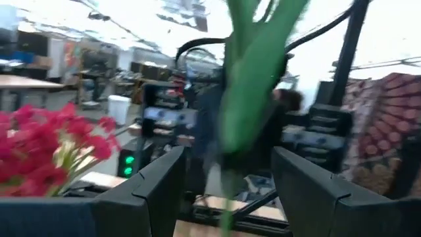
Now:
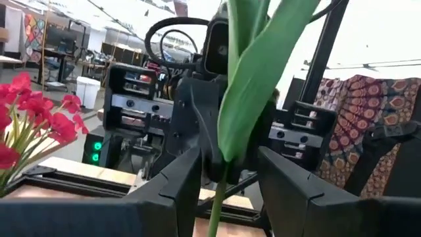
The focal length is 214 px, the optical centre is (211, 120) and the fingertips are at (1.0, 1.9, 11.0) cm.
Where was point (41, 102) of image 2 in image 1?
[83, 125]
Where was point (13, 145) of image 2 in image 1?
[62, 165]
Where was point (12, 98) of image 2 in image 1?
[60, 124]
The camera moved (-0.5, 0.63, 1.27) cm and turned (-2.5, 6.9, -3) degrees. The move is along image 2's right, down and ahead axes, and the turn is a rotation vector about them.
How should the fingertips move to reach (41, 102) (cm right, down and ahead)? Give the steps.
Same point in image 1: (83, 125)
Lens distortion: small
Corrected for the turn = (83, 125) rotated by (2.5, -6.9, 3) degrees = (45, 108)
Disparity in y = 108 - 102 = 6 px, too small to triangulate
Estimated depth: about 23.9 cm
Right of the camera: about -19.4 cm
Down from the camera: about -2.0 cm
Offset = (right, down, depth) - fingertips = (-19.4, -2.0, 23.9) - (1.0, 1.9, 11.0) = (-20.4, -3.9, 12.9) cm
Is that point where the fingertips would close? no
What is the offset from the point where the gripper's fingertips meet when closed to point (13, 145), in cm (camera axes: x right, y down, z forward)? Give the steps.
Same point in image 1: (62, 165)
Lens distortion: small
Corrected for the turn = (62, 165) rotated by (2.5, -6.9, 3) degrees = (19, 150)
Disparity in x = 19 - 13 = 6 px, too small to triangulate
Estimated depth: about 21.0 cm
Right of the camera: about -19.8 cm
Down from the camera: about 2.5 cm
Offset = (right, down, depth) - fingertips = (-19.8, 2.5, 21.0) - (1.0, 1.9, 11.0) = (-20.8, 0.6, 10.0) cm
Is that point where the fingertips would close? no
